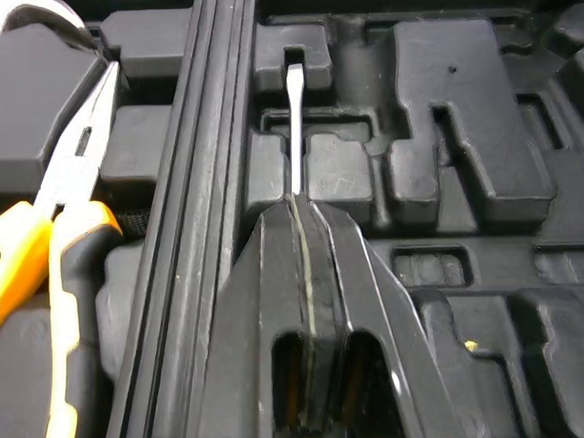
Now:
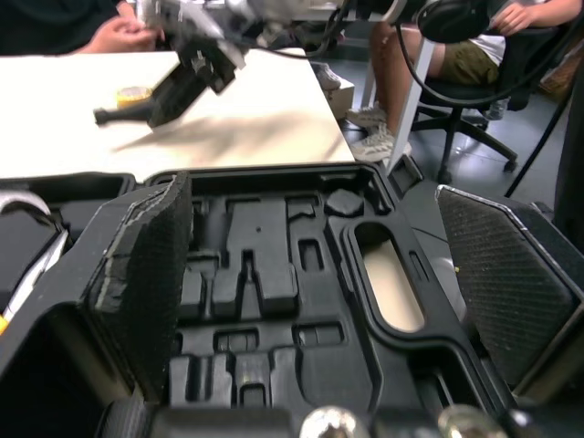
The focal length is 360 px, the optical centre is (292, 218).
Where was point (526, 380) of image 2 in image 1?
on the gripper
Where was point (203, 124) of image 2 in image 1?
out of view
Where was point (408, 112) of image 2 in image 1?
out of view
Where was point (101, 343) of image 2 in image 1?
on the gripper
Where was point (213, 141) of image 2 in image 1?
out of view
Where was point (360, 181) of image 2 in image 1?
out of view
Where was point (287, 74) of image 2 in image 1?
out of view
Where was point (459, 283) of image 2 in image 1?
on the gripper
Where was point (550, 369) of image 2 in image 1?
on the gripper
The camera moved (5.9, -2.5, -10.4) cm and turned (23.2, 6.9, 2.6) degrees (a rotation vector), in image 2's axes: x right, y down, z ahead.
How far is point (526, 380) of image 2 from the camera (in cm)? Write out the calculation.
Same point in image 1: it moves with the camera, so can't triangulate
Depth by eye ~ 6.7 cm
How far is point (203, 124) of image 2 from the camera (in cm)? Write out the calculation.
Same point in image 1: out of view, so can't triangulate
Depth by eye ~ 38.7 cm
